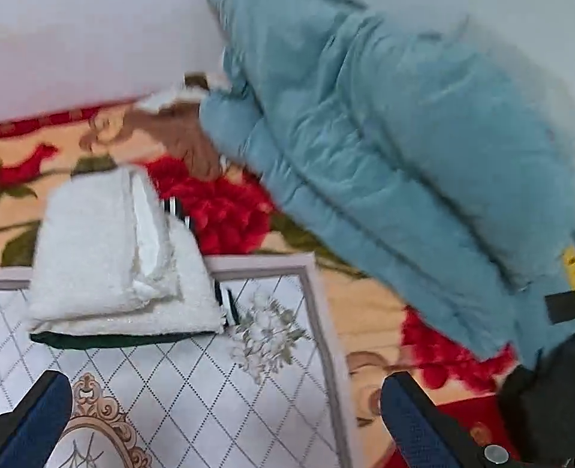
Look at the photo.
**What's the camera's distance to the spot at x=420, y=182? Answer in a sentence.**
The camera is 75.7 cm from the spot at x=420, y=182.

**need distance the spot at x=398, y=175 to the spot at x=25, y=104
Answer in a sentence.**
They're about 111.5 cm apart.

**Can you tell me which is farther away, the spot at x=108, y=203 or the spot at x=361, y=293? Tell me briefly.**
The spot at x=361, y=293, by depth.

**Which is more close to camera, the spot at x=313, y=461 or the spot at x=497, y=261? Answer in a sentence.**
It's the spot at x=313, y=461.

